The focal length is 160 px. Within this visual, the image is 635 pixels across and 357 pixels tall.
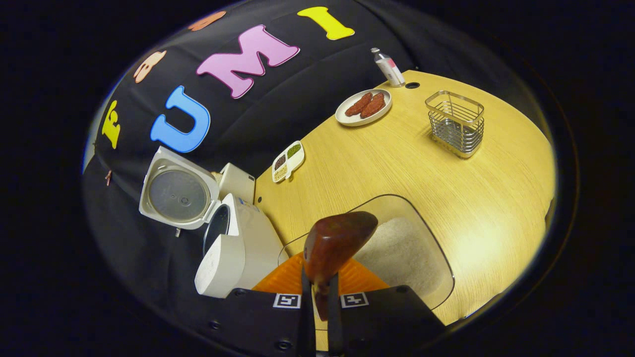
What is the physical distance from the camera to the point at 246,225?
27.2cm

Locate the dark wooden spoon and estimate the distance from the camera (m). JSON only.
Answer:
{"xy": [337, 243], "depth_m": 0.070}

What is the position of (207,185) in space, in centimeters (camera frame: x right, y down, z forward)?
(-28.7, 0.9, 33.8)

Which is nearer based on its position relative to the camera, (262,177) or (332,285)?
(332,285)

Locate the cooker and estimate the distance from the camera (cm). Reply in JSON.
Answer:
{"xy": [238, 250], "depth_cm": 20.6}

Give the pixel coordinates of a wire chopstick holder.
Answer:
(456, 121)

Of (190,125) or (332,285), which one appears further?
(190,125)

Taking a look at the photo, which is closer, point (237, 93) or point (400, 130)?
point (400, 130)

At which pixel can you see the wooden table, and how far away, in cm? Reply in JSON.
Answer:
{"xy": [397, 163], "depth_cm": 29.7}

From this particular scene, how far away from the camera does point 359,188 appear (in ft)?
1.076

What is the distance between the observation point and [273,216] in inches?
18.61

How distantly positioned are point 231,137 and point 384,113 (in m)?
0.605

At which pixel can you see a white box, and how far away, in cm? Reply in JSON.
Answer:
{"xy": [237, 181], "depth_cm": 56.5}

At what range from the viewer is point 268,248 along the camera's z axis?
265 mm

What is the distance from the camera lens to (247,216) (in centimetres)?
30.5

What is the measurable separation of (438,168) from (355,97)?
17.53 inches

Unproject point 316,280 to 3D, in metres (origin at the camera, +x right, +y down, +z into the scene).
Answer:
(-0.001, 0.070, 0.083)

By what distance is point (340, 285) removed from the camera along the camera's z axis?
0.249 ft

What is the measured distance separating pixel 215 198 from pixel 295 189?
0.240m

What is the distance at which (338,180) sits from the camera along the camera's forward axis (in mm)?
383

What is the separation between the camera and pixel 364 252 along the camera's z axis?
234 millimetres

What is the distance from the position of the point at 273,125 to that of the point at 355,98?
1.198ft

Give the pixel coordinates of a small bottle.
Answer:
[388, 67]
